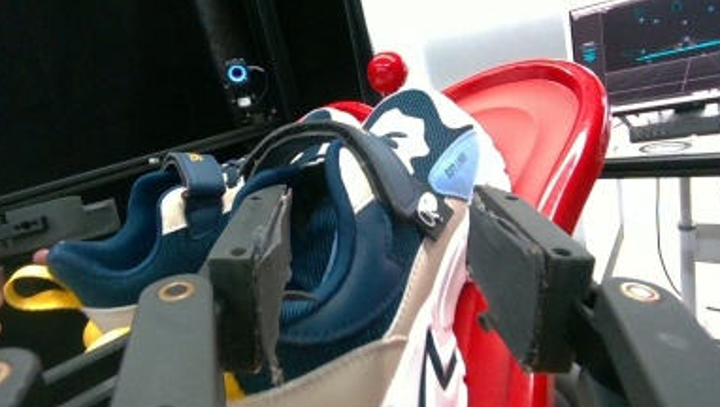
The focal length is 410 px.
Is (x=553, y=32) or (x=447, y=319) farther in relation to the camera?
(x=553, y=32)

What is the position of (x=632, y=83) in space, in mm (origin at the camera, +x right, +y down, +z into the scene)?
(855, -377, 1305)

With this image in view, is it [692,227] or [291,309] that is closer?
[291,309]

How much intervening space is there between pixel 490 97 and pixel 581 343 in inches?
9.22

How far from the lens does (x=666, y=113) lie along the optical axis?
4.317ft

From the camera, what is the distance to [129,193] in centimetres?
109.9

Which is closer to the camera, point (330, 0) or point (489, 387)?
point (489, 387)

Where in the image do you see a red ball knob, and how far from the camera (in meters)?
(389, 72), 0.309 meters

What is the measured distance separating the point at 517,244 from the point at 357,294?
0.190ft

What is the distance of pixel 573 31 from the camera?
4.333 ft

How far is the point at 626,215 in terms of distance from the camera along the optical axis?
7.187 ft

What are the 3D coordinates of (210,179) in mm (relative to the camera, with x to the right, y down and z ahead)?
(-87, -14, 232)

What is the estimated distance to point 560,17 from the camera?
132.4cm

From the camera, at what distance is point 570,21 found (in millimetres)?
1313

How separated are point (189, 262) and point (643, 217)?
7.998 feet

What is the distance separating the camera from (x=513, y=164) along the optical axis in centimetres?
22.5

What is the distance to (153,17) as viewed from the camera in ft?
3.78

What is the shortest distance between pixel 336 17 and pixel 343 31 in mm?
50
